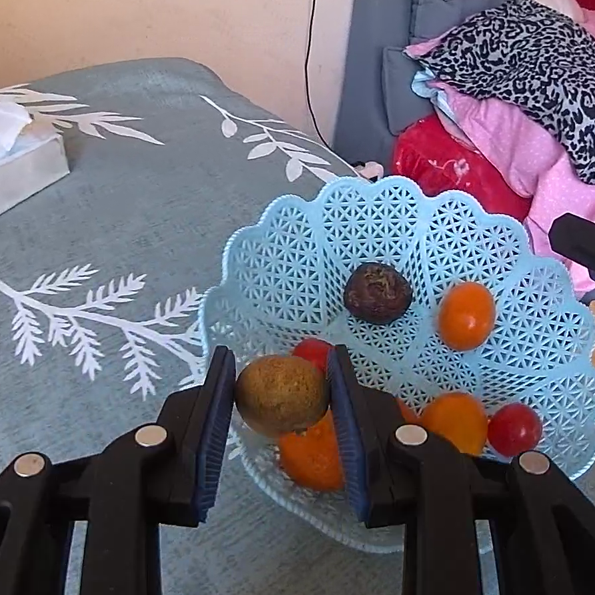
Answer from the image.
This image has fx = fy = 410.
[INFO] range to the brown kiwi: 4 in
[INFO] farther object (the dark passion fruit | the tissue box): The tissue box
[INFO] the light blue lattice basket z distance from camera: 10 in
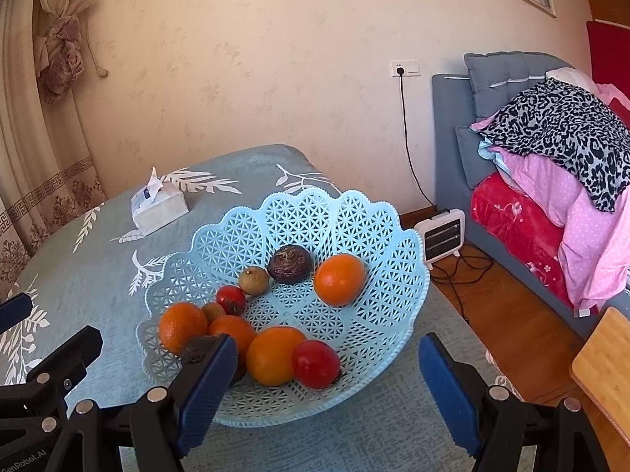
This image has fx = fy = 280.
[INFO] range to the tissue box: 15 in
[INFO] farther object (the small brownish-green fruit at x=254, y=279 | the small white heater): The small white heater
[INFO] the dark purple fruit at x=290, y=263 z distance from camera: 9 in
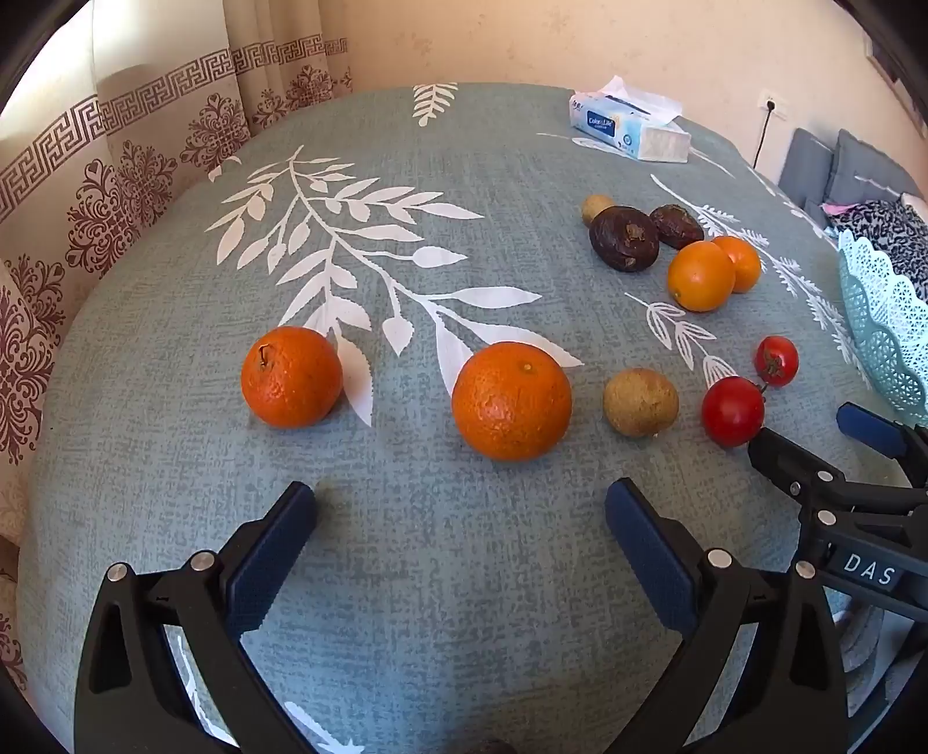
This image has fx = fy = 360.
[INFO] range to the bigger orange: 4 in
[INFO] the small brown fruit z distance from camera: 4 in
